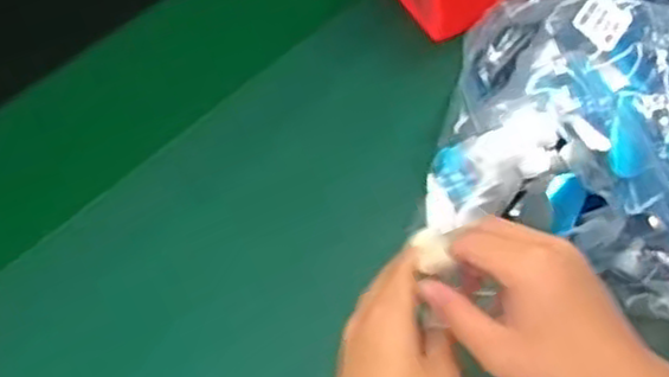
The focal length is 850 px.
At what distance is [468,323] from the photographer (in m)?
0.41

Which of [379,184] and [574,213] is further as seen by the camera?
[379,184]

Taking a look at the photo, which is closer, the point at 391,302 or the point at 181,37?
the point at 391,302

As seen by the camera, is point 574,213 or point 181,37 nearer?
point 574,213

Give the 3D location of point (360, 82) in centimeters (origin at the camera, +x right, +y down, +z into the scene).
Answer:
(2.5, -9.5, 77.8)

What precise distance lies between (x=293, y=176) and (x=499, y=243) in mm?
394

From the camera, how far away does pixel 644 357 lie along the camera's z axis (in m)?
0.39

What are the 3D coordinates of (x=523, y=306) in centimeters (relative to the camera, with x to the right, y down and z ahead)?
(8.8, 5.5, 38.8)

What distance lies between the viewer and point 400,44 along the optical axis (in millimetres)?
778

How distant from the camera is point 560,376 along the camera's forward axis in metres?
0.38

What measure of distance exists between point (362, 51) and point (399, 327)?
40.4 centimetres

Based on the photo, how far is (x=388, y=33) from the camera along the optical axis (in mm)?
778

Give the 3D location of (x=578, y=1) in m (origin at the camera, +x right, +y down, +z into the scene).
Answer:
(0.156, -0.121, 0.535)

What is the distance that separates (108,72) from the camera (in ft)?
2.37

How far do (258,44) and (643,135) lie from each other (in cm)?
37.5

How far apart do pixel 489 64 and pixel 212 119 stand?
0.881 feet

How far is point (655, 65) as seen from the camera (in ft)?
1.71

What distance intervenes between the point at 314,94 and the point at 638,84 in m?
0.32

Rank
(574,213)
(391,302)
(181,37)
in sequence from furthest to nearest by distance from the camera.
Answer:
(181,37) → (574,213) → (391,302)

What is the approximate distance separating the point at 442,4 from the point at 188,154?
248 mm

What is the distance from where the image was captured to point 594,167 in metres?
0.54

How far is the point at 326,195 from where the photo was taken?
2.557ft

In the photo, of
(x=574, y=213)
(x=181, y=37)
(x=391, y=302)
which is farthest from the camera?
(x=181, y=37)
